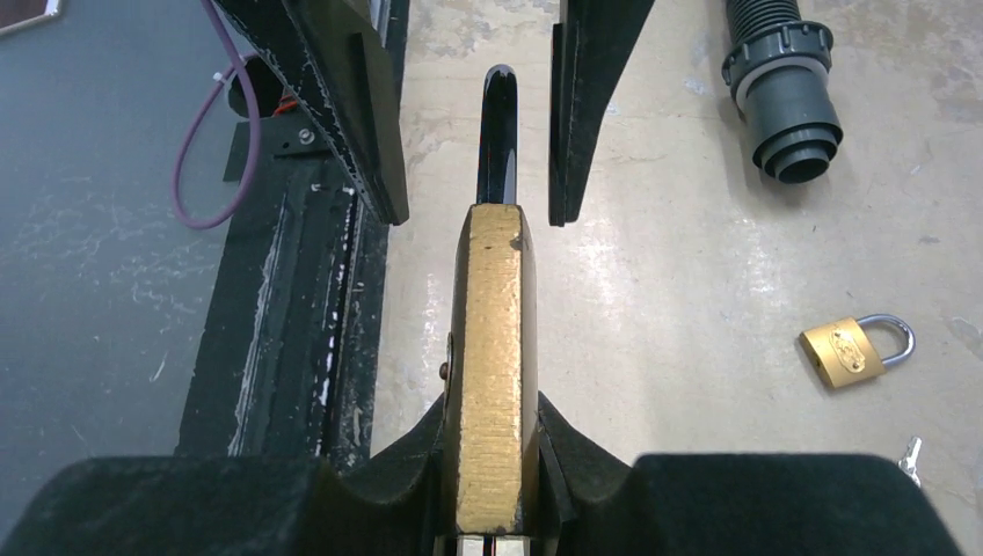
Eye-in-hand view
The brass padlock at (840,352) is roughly 3.6 cm across.
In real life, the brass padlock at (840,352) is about 6.1 cm long.
